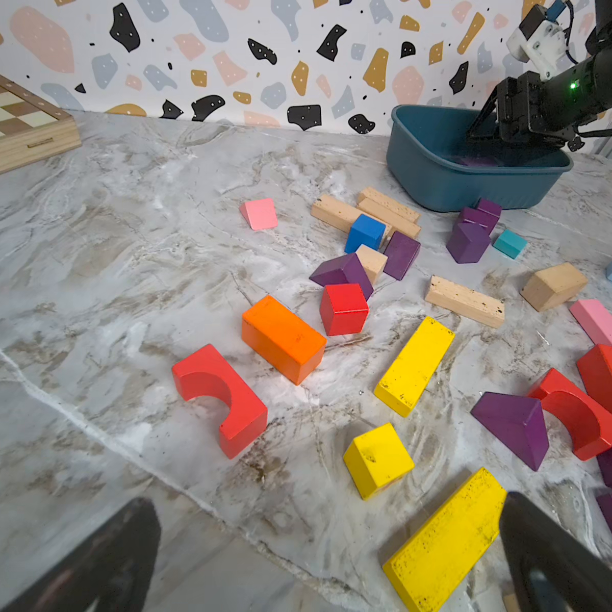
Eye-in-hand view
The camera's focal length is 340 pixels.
Query: To blur out the yellow bar near 443,540 for privacy, which half of the image should I blur, left or right?
Result: right
Query: Which side of the bin near 468,176 would you tap to send it away from the middle of the picture, left or right?
Result: left
Query: After a vertical flip (top swapped with bottom), which half of the image would the yellow bar near 443,540 be in, left or right?
Result: right
